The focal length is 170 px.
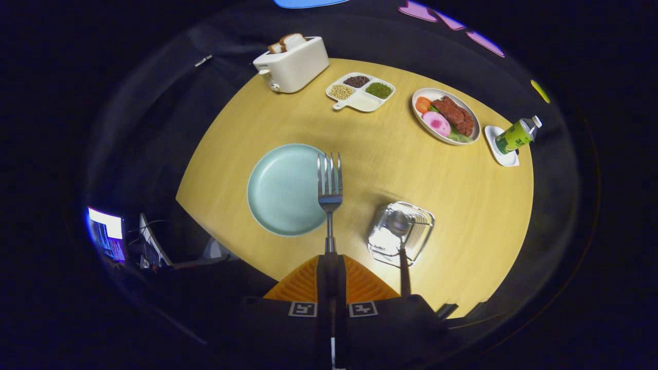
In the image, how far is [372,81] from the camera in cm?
36.9

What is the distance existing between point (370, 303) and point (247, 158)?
442 millimetres

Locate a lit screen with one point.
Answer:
[106,233]

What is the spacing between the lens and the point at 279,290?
0.276ft

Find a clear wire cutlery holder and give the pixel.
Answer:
[401, 233]

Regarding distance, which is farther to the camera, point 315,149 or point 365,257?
point 315,149

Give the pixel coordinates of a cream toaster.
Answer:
(293,65)

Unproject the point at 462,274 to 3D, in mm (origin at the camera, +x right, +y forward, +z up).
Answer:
(284, 241, -209)

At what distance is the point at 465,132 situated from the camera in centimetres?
27.2

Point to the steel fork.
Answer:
[329,185]

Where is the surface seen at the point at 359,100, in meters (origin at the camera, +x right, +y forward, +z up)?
(0.064, 0.358, 0.258)

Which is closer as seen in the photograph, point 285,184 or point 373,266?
point 373,266

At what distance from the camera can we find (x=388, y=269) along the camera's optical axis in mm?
283

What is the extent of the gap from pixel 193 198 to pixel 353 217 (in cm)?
51.2

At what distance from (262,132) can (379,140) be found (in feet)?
0.99

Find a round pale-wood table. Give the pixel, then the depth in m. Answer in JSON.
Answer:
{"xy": [390, 169], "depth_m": 0.323}

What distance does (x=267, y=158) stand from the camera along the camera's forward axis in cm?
35.0

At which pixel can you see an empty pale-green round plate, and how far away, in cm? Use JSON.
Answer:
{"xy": [284, 189], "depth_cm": 35.0}

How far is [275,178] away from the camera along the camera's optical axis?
358mm

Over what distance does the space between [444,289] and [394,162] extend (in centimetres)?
34.3

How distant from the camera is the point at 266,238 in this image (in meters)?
0.34

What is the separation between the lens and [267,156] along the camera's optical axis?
347mm

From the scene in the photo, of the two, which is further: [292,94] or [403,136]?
[292,94]
